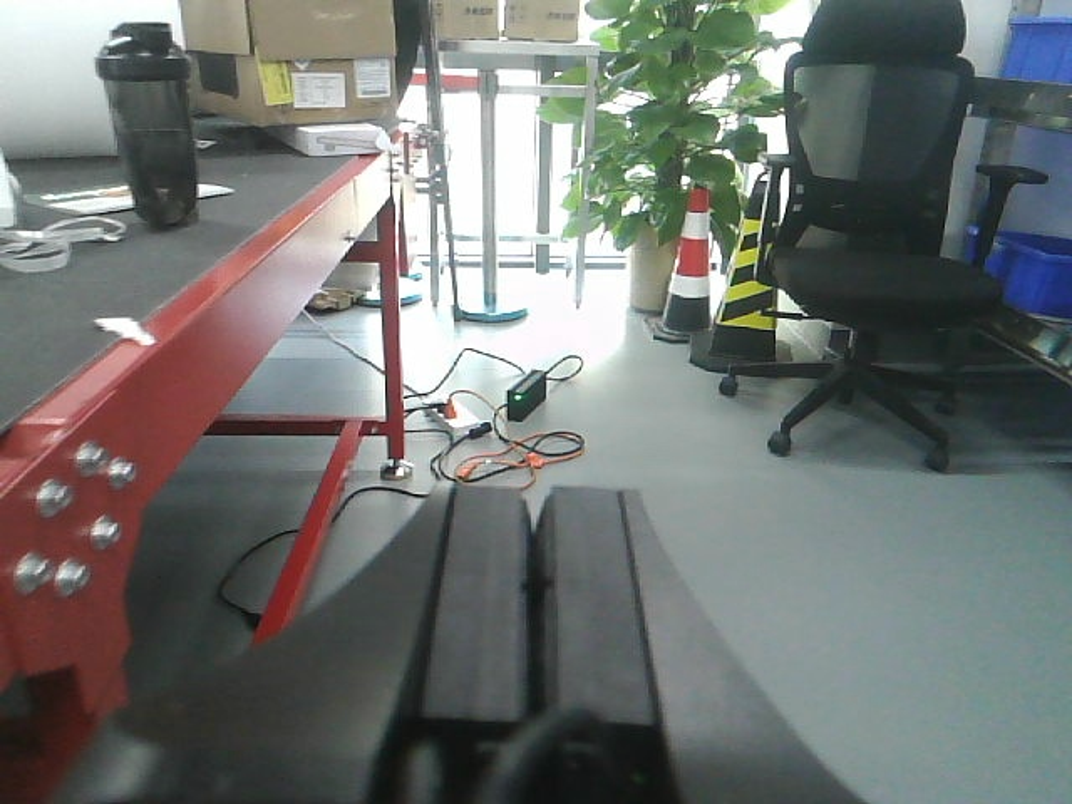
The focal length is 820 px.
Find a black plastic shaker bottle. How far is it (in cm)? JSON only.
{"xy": [148, 121], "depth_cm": 86.2}
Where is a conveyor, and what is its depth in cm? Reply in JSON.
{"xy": [66, 319], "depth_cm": 63.0}
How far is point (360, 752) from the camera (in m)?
0.063
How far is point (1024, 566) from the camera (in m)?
1.809
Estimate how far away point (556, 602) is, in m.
0.091
